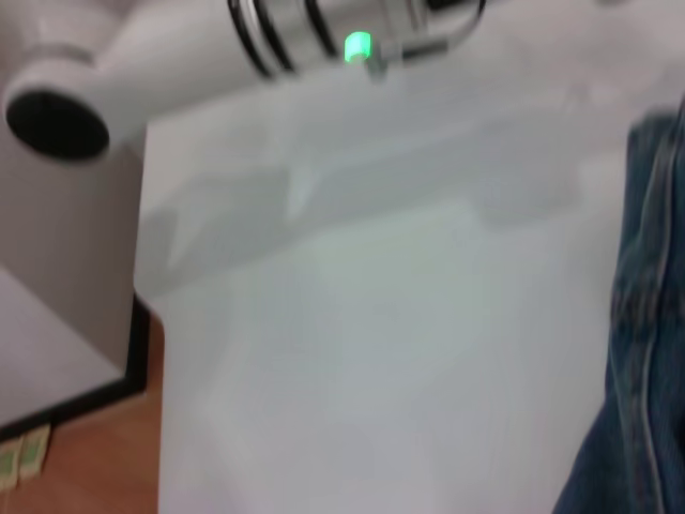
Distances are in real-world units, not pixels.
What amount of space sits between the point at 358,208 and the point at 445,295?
0.10 metres

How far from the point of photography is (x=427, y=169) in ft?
1.39

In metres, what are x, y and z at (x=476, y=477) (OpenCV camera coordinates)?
(0.053, 0.091, 0.271)

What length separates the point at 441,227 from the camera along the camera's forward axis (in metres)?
0.38

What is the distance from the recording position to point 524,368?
0.977 feet

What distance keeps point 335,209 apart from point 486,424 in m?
0.19

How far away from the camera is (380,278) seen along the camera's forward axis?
14.53 inches

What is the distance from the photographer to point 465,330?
0.32 meters

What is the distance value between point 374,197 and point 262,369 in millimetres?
138

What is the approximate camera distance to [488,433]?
283 millimetres

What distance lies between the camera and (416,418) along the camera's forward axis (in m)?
0.30

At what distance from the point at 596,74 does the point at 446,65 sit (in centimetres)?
11.6

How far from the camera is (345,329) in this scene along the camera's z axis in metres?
0.35

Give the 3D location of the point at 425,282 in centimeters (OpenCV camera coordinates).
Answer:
(4.1, 1.3, 35.5)

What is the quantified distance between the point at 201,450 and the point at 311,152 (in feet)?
0.78

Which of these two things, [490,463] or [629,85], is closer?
[490,463]

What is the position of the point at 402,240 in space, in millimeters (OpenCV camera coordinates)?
(32, -11, 385)

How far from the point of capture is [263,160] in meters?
0.50

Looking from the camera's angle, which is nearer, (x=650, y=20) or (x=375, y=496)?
(x=375, y=496)

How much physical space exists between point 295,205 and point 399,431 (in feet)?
0.64

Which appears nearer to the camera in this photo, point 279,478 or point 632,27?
point 279,478
